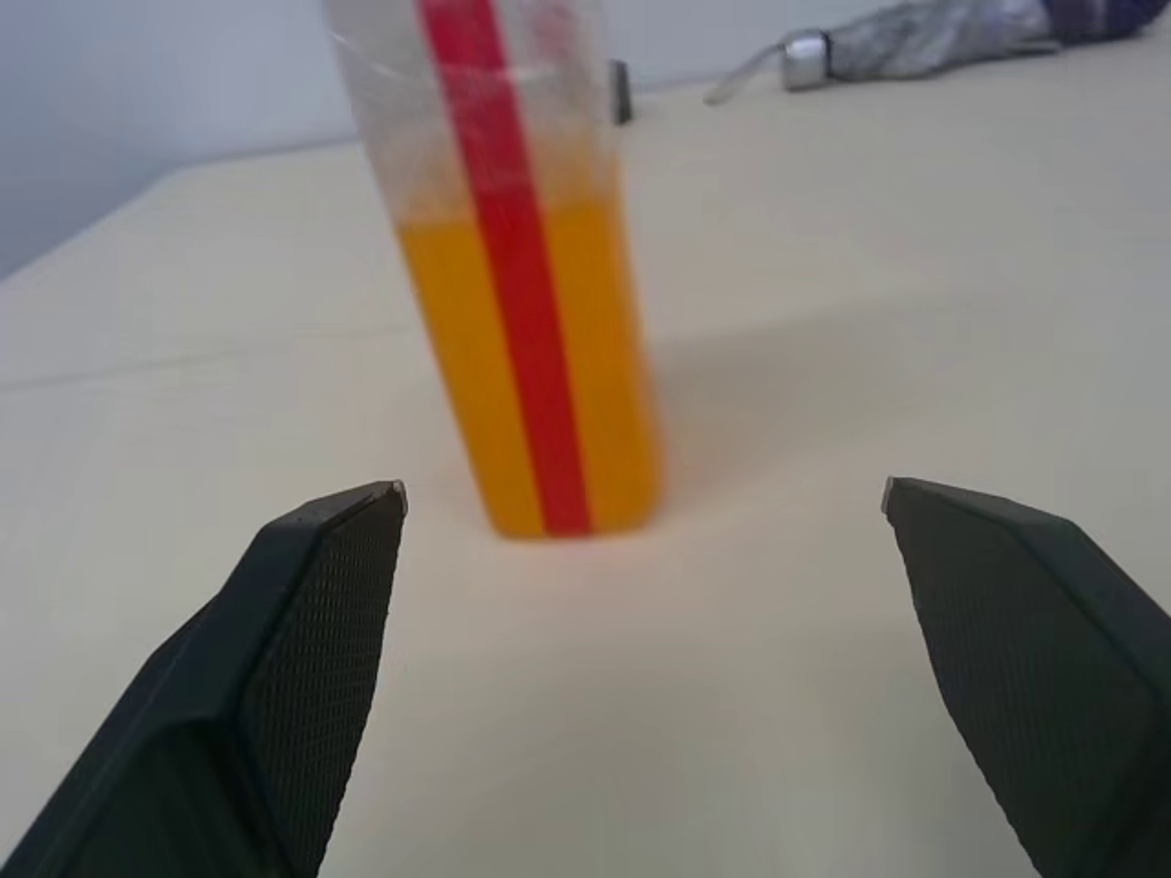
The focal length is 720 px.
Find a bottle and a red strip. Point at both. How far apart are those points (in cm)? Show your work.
Bottle: at (478, 96), depth: about 12.8 cm
Red strip: at (461, 26), depth: about 12.3 cm
Gap in the image plane: about 1.0 cm
Depth gap = 12.8 - 12.3 = 0.5 cm
Distance = sqrt(gap in the image plane^2 + depth gap^2) = sqrt(1.0^2 + 0.5^2) = 1.1 cm
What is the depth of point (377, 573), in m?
0.09
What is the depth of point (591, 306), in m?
0.14
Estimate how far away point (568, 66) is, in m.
0.13
